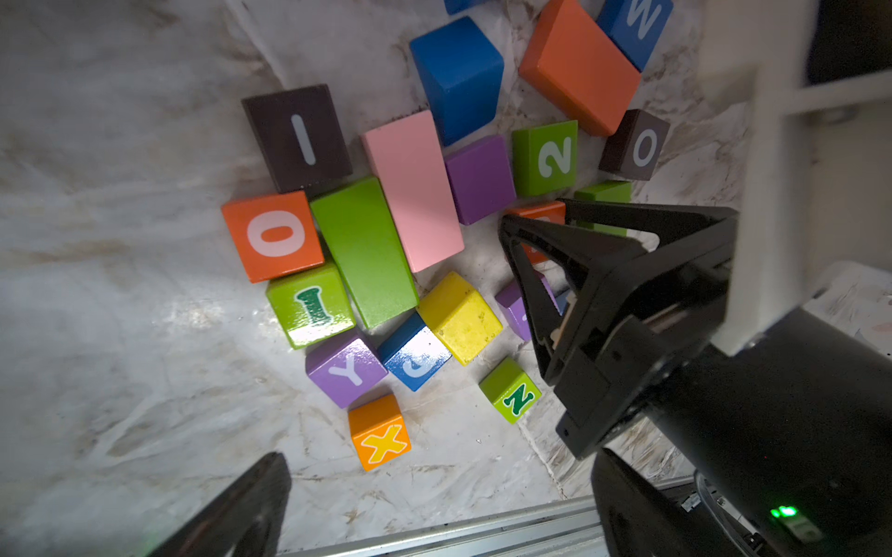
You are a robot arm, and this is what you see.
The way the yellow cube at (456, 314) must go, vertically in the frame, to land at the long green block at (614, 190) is up.
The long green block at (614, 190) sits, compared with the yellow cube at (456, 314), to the right in the photo.
